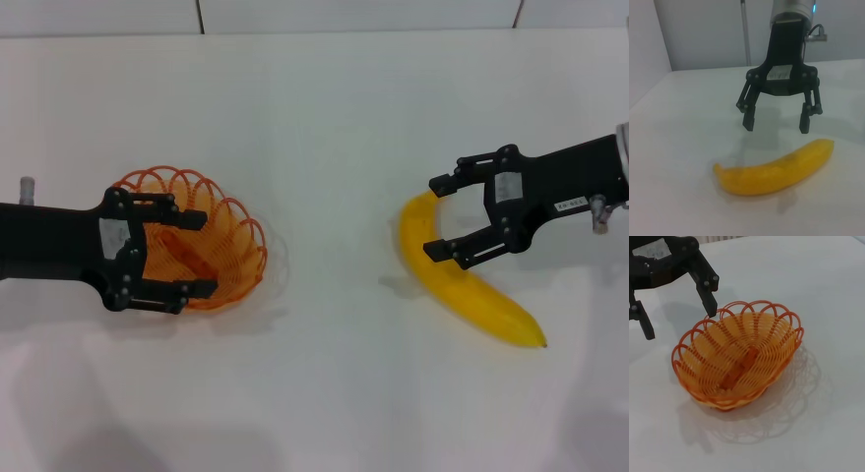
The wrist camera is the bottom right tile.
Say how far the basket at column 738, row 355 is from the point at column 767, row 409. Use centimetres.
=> 8.4 cm.
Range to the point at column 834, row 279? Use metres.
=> 0.575 m.
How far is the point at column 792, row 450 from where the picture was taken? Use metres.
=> 0.321 m.
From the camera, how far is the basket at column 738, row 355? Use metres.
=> 0.416 m.
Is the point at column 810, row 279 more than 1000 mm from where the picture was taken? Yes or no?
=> No.
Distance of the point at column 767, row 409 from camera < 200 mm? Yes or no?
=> No.
